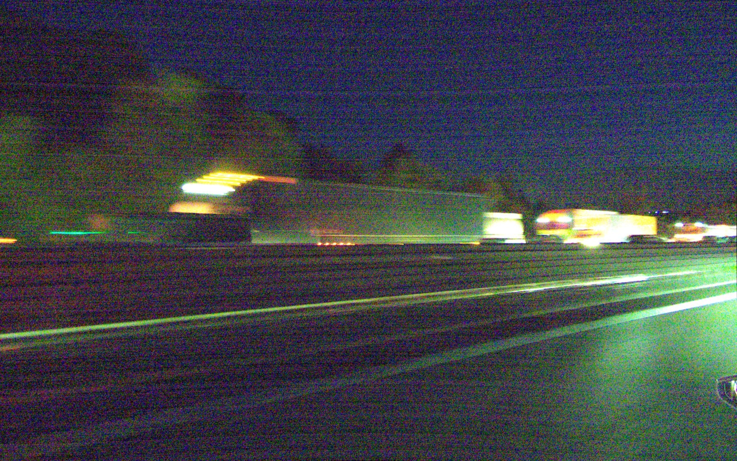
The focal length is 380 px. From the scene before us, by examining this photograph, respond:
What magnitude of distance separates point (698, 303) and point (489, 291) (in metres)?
4.53

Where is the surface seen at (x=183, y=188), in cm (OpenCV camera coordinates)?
(-1350, -309, 2719)

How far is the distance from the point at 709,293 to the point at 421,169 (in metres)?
34.2

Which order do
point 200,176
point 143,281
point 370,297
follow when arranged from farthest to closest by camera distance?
point 200,176 → point 370,297 → point 143,281

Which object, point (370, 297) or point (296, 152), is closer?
point (370, 297)

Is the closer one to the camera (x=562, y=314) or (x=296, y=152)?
(x=562, y=314)

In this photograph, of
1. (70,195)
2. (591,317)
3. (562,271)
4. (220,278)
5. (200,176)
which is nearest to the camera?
(220,278)

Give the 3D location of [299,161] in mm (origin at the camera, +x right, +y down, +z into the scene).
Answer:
(-5812, -5583, 30459)

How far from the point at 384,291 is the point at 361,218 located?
42.3 feet

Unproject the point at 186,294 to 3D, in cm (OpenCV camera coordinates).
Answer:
(-211, 67, 431)

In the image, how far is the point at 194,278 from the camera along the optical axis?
175 inches

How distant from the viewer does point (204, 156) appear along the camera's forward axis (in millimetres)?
27514

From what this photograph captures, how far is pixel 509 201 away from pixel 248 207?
3759cm

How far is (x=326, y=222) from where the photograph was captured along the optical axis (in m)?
17.6

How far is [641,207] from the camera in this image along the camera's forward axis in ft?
232

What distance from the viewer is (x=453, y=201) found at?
2200 centimetres

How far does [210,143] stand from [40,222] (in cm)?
1104

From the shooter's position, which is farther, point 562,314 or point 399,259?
point 562,314

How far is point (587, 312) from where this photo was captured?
23.6ft

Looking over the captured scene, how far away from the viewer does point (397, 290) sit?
231 inches

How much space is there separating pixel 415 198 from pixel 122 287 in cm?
1748

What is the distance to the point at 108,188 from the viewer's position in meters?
24.3

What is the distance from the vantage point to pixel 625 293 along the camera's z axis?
8.95 meters
